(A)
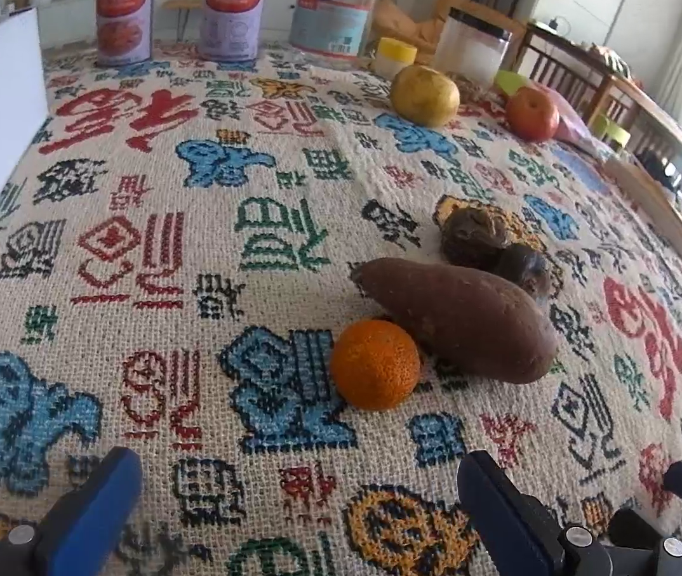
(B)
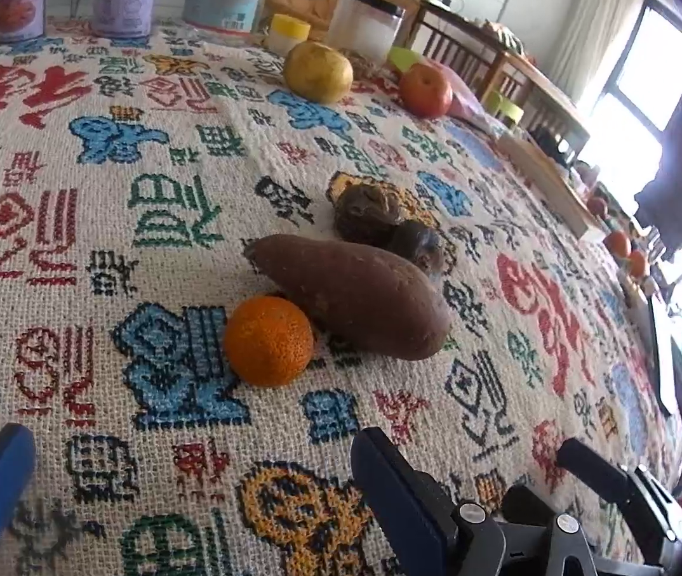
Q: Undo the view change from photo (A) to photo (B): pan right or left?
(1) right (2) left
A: 2
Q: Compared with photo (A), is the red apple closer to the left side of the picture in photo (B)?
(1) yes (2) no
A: 1
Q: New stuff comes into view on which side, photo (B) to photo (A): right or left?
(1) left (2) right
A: 1
